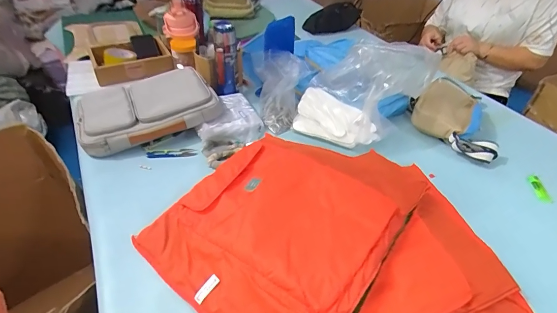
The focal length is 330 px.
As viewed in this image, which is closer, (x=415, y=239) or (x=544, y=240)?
(x=415, y=239)

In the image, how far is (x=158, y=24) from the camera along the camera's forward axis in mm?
1023

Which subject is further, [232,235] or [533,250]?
[533,250]

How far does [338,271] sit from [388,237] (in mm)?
112

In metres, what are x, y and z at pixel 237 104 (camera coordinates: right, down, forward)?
(-0.109, -0.140, 0.898)

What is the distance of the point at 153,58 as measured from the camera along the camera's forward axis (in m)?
0.934

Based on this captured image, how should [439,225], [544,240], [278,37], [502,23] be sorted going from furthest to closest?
[502,23]
[278,37]
[544,240]
[439,225]

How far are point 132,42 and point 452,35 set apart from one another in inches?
46.46

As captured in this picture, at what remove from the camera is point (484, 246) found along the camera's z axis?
23.87 inches

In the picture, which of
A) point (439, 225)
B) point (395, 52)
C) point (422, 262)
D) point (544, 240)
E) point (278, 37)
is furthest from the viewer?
point (278, 37)

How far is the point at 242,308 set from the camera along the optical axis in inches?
19.93

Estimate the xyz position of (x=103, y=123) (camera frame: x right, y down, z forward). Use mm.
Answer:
(-405, -76, 771)

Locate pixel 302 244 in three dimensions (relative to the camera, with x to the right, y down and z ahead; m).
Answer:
(0.040, 0.143, 0.541)

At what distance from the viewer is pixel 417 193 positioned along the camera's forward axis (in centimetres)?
64.1

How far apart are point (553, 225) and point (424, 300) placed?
40.4 cm

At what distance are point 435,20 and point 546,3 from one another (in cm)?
41.5

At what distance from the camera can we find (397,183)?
2.167 ft

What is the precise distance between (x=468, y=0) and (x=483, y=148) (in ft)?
2.533

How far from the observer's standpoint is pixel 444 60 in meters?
1.268

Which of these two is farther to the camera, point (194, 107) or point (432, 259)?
point (194, 107)

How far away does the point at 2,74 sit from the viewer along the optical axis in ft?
4.663

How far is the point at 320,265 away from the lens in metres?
0.513

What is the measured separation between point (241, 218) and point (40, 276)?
0.928m
